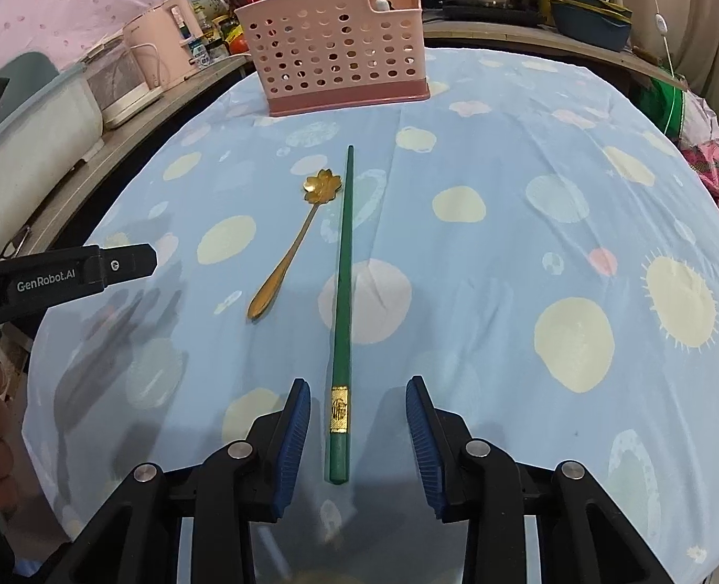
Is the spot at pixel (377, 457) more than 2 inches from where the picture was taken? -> yep
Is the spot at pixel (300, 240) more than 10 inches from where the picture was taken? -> nope
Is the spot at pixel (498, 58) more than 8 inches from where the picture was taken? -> yep
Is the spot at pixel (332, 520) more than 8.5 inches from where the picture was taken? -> nope
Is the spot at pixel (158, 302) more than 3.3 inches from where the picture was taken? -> yep
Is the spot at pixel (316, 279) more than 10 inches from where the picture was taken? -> nope
